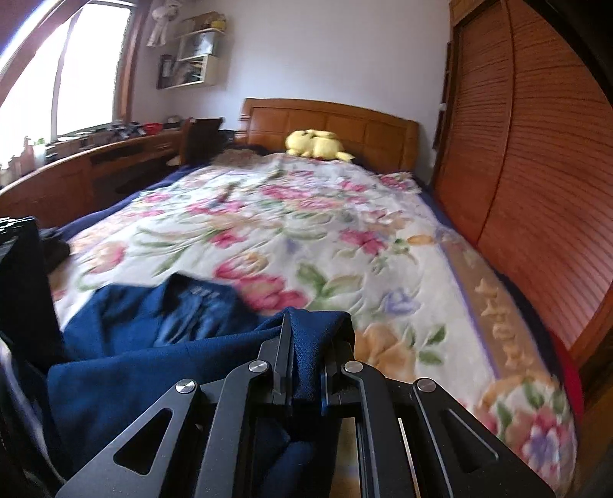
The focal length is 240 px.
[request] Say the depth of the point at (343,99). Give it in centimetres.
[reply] The point at (343,99) is at a depth of 166.7 centimetres.
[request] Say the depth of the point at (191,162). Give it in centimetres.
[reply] The point at (191,162) is at a depth of 141.3 centimetres.
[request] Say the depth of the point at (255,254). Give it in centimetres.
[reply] The point at (255,254) is at a depth of 57.0 centimetres.
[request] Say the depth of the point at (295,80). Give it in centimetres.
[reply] The point at (295,80) is at a depth of 163.0 centimetres.
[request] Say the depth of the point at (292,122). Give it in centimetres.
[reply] The point at (292,122) is at a depth of 178.9 centimetres.
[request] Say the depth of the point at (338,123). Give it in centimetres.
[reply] The point at (338,123) is at a depth of 175.4 centimetres.
